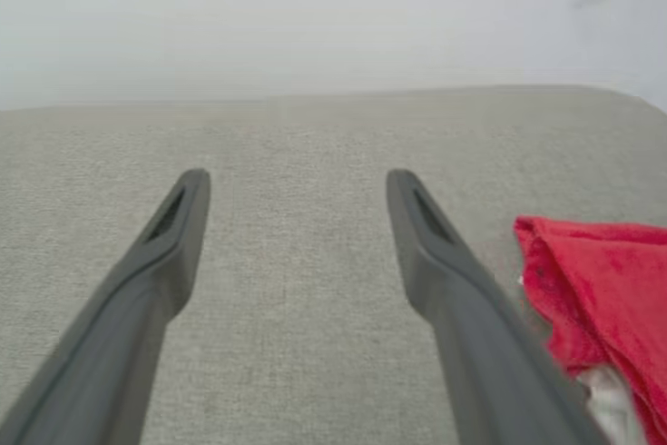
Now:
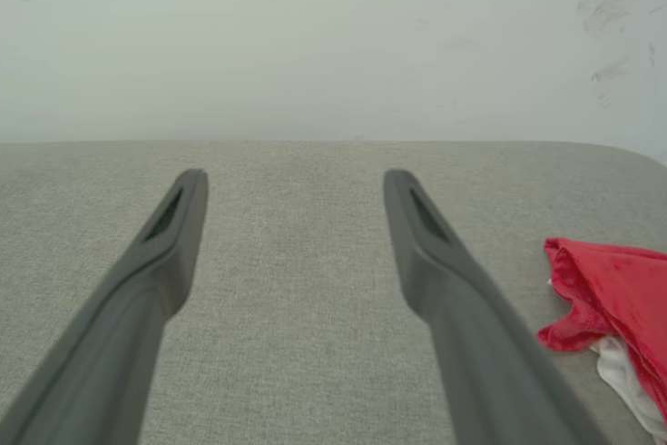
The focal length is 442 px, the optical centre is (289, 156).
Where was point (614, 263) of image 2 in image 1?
[612, 259]
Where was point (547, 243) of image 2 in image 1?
[518, 224]
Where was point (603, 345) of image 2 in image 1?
[596, 381]
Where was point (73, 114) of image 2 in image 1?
out of view
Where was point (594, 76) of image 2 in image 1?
[574, 4]
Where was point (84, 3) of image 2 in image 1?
out of view
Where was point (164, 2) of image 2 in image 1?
out of view
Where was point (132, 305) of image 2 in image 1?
on the gripper
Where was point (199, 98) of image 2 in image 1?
[114, 52]
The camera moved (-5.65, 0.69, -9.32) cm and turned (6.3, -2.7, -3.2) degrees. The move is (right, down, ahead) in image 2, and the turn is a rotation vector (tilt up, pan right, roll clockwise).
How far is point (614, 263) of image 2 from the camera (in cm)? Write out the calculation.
In image 1: (612, 259)
Lens distortion: too large to triangulate
Depth: about 27.6 cm
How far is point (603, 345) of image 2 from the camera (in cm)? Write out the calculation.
In image 1: (596, 381)
Lens distortion: too large to triangulate
Depth: about 26.1 cm
